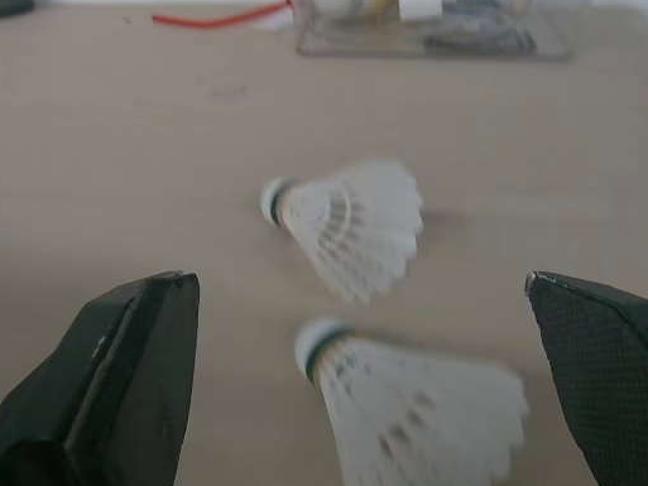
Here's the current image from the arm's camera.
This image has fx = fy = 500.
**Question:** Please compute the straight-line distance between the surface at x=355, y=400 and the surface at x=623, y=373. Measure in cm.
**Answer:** around 9.8 cm

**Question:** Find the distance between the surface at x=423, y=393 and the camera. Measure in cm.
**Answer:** around 15.7 cm

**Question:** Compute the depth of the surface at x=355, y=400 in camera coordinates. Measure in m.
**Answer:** around 0.158 m

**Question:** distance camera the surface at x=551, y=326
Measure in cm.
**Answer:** around 9.5 cm

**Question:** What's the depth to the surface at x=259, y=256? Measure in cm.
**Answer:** around 22.5 cm

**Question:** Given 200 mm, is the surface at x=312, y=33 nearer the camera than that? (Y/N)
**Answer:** N

